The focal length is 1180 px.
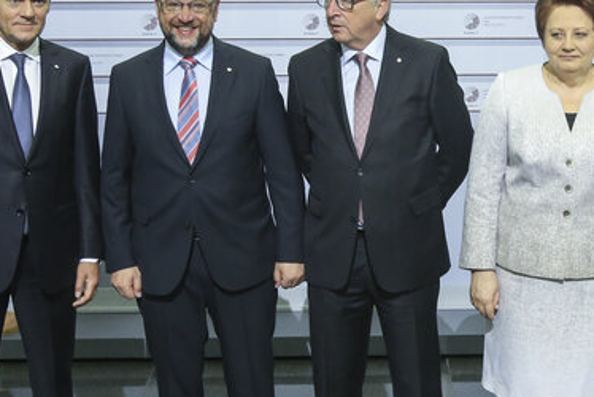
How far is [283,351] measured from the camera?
493 centimetres

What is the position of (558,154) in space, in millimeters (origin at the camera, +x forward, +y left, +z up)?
(2951, -657, 110)

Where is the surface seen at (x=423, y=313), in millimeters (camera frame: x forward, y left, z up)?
(3148, -338, -308)

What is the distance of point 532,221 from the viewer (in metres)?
3.01

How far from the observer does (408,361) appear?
3.16 m

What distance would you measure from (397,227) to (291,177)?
1.06 feet

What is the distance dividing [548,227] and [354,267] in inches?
20.2

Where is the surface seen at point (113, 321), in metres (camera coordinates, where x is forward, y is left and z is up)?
(5.02, 0.78, -0.52)

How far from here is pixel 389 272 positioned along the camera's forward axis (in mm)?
3078

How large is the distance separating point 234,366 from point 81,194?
629 millimetres

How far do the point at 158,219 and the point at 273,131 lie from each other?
39cm

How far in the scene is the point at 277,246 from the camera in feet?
10.5

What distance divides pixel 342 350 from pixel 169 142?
0.73m

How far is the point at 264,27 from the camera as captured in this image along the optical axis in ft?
16.6

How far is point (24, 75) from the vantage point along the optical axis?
10.2ft

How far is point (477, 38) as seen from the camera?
16.6ft

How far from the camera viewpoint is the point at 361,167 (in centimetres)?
305

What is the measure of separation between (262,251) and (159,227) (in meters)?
0.28
